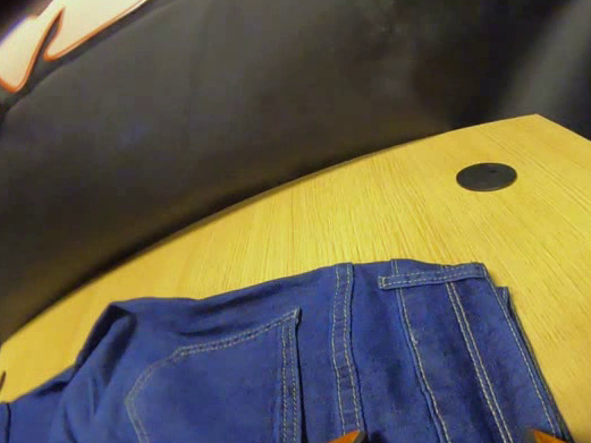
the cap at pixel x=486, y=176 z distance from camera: 32cm
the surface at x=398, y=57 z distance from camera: 40cm
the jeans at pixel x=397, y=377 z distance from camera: 16cm
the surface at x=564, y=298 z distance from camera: 17cm
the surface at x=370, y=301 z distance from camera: 22cm
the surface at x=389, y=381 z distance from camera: 16cm
